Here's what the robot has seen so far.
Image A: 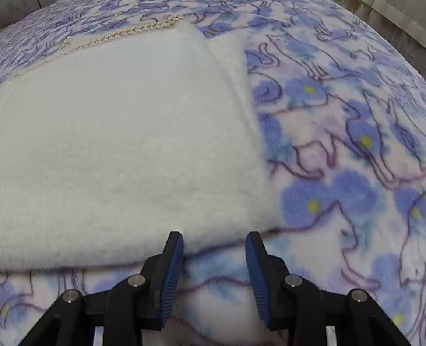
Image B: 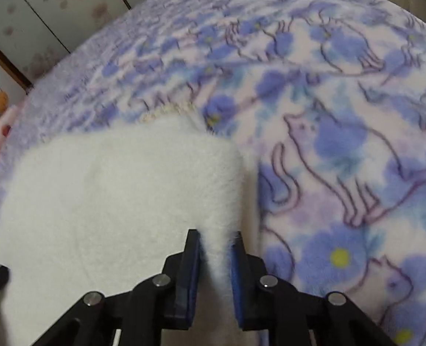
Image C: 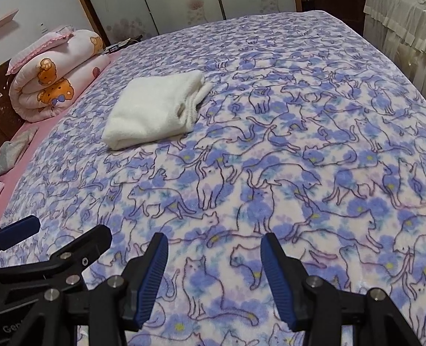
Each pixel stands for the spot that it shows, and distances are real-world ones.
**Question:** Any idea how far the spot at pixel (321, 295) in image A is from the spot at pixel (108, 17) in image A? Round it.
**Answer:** Around 0.52 m

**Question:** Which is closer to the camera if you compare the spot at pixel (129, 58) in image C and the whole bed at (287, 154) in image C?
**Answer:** The whole bed at (287, 154) in image C

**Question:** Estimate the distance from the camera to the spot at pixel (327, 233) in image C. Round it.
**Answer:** Around 0.32 m

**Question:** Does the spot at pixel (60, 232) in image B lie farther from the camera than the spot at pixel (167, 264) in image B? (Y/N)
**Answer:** Y

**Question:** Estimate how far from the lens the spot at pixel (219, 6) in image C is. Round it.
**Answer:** Around 1.67 m

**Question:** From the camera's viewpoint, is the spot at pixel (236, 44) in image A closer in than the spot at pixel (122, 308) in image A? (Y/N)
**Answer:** N

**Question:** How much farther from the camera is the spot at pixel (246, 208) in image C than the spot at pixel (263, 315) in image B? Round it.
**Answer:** 0.32 m

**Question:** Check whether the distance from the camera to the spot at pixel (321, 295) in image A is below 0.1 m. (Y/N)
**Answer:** Y

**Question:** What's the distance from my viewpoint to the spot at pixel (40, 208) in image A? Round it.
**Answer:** Around 0.13 m

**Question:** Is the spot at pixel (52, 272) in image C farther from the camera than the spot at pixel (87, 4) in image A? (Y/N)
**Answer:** N

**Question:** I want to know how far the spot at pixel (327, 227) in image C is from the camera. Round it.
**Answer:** Around 0.32 m

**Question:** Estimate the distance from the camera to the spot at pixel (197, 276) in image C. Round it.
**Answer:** Around 0.33 m

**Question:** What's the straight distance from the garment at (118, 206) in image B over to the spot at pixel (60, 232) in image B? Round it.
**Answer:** Around 0.06 m

